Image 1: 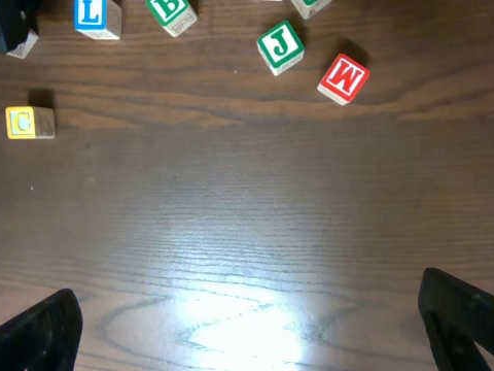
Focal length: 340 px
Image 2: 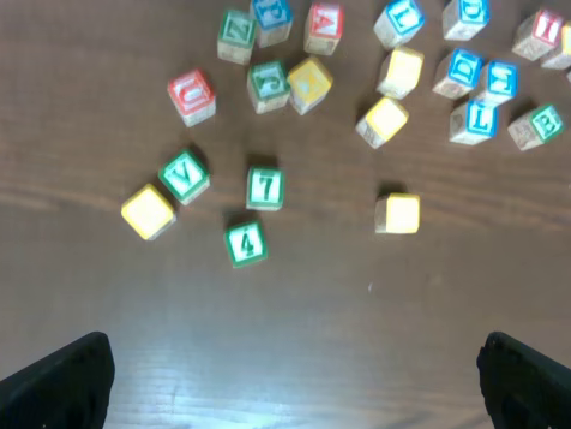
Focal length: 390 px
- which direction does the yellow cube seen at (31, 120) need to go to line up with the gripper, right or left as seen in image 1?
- Right.
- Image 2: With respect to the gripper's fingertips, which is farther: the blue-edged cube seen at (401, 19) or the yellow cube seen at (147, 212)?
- The blue-edged cube.
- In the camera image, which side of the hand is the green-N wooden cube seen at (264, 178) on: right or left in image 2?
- Left.
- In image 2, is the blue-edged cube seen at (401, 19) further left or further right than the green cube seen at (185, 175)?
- Right.
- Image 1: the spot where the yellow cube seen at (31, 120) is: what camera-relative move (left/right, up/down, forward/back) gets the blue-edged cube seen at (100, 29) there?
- 7.4 cm to the left, 7.7 cm down, 2.0 cm forward.
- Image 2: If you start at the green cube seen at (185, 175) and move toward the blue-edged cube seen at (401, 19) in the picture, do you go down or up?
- Up.
